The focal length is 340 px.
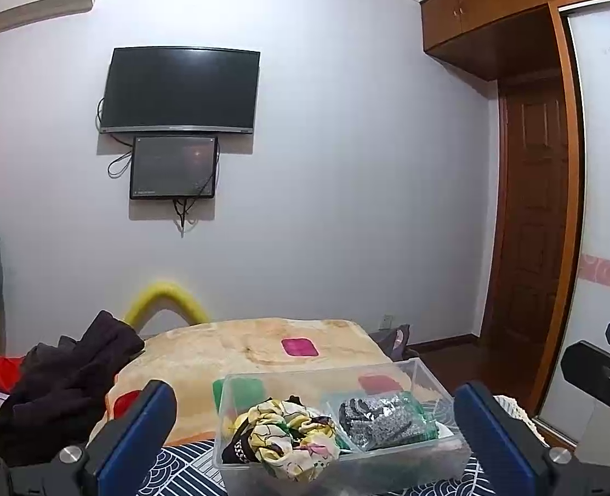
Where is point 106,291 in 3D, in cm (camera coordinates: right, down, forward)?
(-96.2, 18.5, 141.6)

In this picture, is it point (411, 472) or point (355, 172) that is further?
point (355, 172)

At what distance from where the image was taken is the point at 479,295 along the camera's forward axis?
2276 millimetres

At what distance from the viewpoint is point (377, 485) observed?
0.27 meters

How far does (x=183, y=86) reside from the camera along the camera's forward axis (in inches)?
53.89

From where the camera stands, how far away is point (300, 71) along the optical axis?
1620 mm

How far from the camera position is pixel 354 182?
71.25 inches

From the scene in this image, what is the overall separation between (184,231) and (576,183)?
68.22 inches

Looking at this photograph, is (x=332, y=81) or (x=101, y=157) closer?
(x=101, y=157)

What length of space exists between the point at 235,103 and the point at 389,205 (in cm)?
101.7

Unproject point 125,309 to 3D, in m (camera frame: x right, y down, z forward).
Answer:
(-0.877, 0.279, 1.460)

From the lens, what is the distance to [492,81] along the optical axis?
205.6 centimetres

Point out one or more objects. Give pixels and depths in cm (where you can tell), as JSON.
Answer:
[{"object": "beige blanket", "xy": [261, 349], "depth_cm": 83.0}, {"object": "TV", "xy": [181, 90], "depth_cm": 136.8}, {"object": "clear plastic box", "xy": [343, 477]}]

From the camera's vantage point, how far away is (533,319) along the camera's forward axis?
5.820 ft

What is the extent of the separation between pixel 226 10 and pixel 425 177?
4.999ft

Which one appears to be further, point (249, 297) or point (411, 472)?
point (249, 297)

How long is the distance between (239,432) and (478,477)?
0.27 m

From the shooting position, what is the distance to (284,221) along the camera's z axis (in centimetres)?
170.2
